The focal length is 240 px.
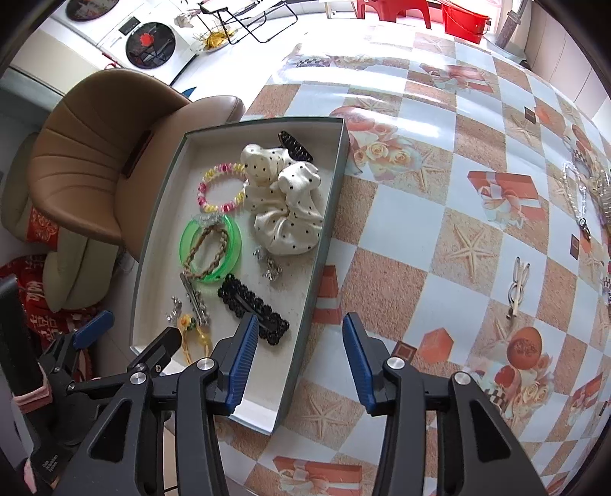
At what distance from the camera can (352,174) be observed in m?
0.211

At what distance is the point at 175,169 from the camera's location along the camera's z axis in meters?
0.256

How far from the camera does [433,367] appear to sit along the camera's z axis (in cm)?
16.1

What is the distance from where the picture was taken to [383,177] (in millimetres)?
201

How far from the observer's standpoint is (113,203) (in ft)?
1.892

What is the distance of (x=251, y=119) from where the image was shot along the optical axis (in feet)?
0.865

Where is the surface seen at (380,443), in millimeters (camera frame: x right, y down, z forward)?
(76, 172, 160)

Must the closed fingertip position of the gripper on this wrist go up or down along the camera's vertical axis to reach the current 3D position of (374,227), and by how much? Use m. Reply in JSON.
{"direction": "up", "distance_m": 0.065}

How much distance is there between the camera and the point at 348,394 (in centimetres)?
18.0

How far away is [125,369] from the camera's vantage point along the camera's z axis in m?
1.043

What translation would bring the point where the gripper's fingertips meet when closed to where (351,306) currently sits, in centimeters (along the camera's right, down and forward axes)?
(4.3, 0.2, 6.4)

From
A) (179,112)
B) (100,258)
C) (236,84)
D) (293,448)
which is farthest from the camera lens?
(236,84)

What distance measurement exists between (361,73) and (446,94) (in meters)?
0.112

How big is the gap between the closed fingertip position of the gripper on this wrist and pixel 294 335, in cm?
7.8

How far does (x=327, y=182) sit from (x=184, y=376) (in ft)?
0.642

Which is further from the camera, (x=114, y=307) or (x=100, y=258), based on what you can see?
(x=114, y=307)

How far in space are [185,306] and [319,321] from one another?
0.506 feet

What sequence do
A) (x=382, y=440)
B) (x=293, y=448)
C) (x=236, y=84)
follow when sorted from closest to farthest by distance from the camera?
(x=382, y=440)
(x=293, y=448)
(x=236, y=84)

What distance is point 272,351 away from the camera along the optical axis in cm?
20.4

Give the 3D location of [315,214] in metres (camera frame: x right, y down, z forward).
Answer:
(0.013, -0.038, 0.190)

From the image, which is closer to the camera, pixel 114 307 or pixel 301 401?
pixel 301 401

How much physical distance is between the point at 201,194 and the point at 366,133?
19.6 centimetres

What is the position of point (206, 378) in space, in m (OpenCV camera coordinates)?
(-0.033, 0.041, 0.071)

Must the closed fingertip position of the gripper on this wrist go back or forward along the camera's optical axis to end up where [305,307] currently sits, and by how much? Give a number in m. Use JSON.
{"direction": "forward", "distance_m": 0.039}

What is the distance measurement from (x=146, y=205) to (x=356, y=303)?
0.547m

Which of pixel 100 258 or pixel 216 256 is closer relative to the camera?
pixel 216 256

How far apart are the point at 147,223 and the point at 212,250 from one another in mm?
363
